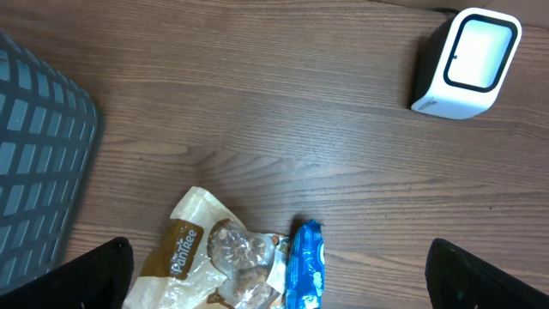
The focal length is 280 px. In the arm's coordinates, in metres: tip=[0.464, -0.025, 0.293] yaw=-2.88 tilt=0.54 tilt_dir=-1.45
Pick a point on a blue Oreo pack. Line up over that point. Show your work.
Blue Oreo pack: pixel (305, 263)
Spot straight below the gripper: (257, 195)
Error right in the image ≈ 0.061 m
Error up in the image ≈ -0.082 m
Image right, in the arm's axes = (cos(yaw), sin(yaw)) = (cos(-2.88), sin(-2.88)) = (-0.966, -0.259)
Image up, in the arm's axes = (-sin(yaw), cos(yaw)) = (0.259, -0.966)
Move = error right × image right + error up × image up = 0.061 × (-0.966, -0.259) + (-0.082) × (0.259, -0.966) = (-0.080, 0.063) m
New position = tip + move = (0.464, -0.025) + (-0.080, 0.063) = (0.384, 0.038) m
Length of the move = √((-0.080)² + 0.063²) = 0.102 m
Lined up already (within 0.02 m)? 0.102 ≥ 0.02, so no
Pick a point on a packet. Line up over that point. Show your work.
Packet: pixel (214, 269)
Spot straight below the gripper: (257, 195)
Error right in the image ≈ -0.053 m
Error up in the image ≈ -0.089 m
Image right, in the arm's axes = (cos(yaw), sin(yaw)) = (cos(-2.88), sin(-2.88)) = (-0.966, -0.259)
Image up, in the arm's axes = (-sin(yaw), cos(yaw)) = (0.259, -0.966)
Move = error right × image right + error up × image up = -0.053 × (-0.966, -0.259) + (-0.089) × (0.259, -0.966) = (0.028, 0.100) m
New position = tip + move = (0.464, -0.025) + (0.028, 0.100) = (0.492, 0.075) m
Length of the move = √(0.028² + 0.100²) = 0.104 m
Lined up already (within 0.02 m)? 0.104 ≥ 0.02, so no
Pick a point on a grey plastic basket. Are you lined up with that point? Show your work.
Grey plastic basket: pixel (50, 117)
Spot straight below the gripper: (257, 195)
Error right in the image ≈ -0.206 m
Error up in the image ≈ 0.082 m
Image right, in the arm's axes = (cos(yaw), sin(yaw)) = (cos(-2.88), sin(-2.88)) = (-0.966, -0.259)
Image up, in the arm's axes = (-sin(yaw), cos(yaw)) = (0.259, -0.966)
Move = error right × image right + error up × image up = -0.206 × (-0.966, -0.259) + 0.082 × (0.259, -0.966) = (0.220, -0.026) m
New position = tip + move = (0.464, -0.025) + (0.220, -0.026) = (0.684, -0.051) m
Length of the move = √(0.220² + (-0.026)²) = 0.222 m
Lined up (within 0.02 m)? 0.222 ≥ 0.02, so no
